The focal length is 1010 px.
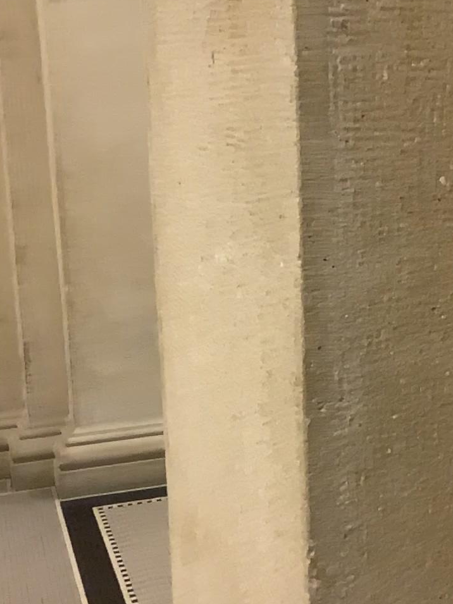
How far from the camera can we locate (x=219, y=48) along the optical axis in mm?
800

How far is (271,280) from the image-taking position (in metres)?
0.72

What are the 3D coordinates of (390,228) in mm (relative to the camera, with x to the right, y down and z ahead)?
(111, -50, 681)

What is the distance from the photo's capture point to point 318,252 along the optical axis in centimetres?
67

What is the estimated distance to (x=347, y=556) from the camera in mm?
716

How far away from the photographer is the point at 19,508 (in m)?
4.24

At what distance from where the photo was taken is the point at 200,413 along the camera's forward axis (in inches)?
39.9

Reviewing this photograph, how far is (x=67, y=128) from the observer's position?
4.21 meters

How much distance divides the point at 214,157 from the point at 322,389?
10.2 inches

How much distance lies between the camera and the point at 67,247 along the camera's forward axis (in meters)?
4.29

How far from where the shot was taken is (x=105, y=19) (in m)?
4.10

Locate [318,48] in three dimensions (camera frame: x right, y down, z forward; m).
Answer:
(0.06, -0.16, 0.64)

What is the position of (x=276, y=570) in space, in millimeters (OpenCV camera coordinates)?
(38, 206, 777)
